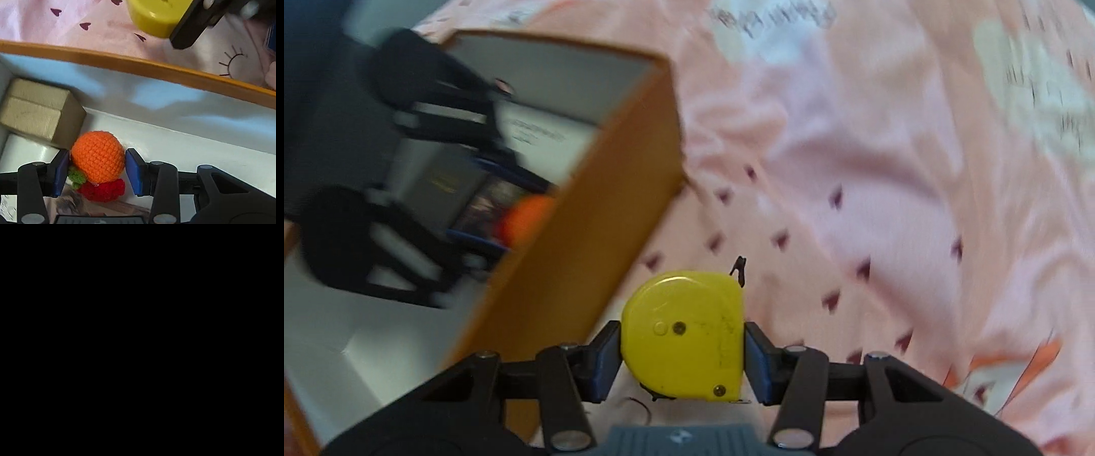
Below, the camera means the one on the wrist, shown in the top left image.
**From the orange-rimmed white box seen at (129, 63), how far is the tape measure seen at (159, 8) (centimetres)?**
6.5

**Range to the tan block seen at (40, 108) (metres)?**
0.166

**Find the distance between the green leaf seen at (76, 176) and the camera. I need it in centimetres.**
13.6

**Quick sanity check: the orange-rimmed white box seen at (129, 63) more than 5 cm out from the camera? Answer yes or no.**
yes

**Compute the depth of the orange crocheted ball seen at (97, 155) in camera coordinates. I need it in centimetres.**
13.6

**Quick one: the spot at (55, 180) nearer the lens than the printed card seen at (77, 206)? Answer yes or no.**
yes

